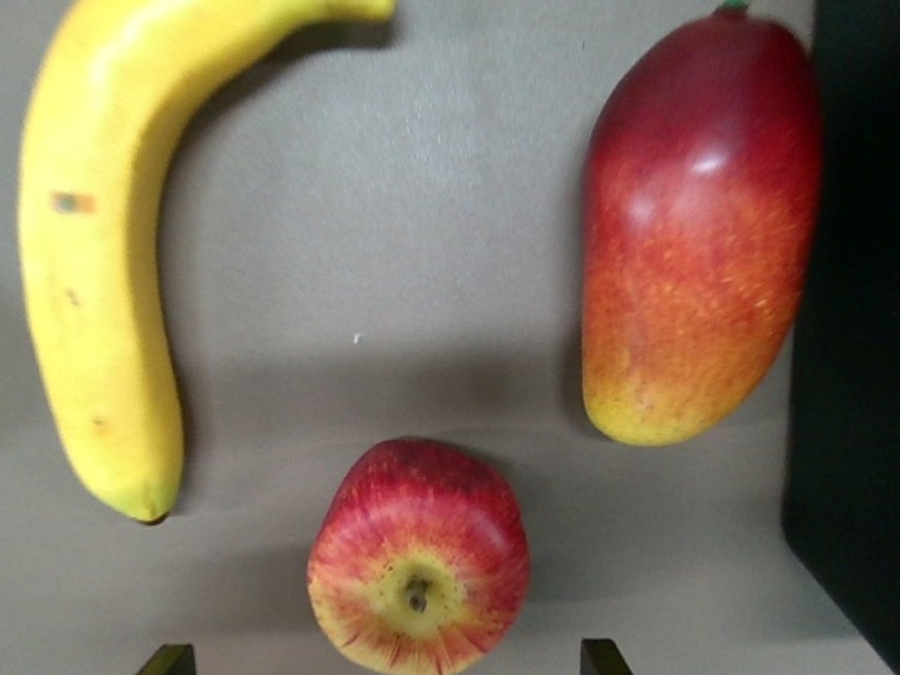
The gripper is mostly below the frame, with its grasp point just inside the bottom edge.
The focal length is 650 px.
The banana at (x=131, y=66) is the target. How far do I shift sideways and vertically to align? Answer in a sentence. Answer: Aiming the tool tip at the banana at (x=131, y=66) without moving forward requires 2.8 inches left and 6.1 inches up.
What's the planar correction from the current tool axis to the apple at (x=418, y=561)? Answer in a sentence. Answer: To point right at the apple at (x=418, y=561), I need to shift 0.2 inches right and 0.7 inches up.
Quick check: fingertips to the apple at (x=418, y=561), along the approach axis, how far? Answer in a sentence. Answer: The apple at (x=418, y=561) lies ahead of the gripper tips, along the gripper axis, by 0.8 inches.
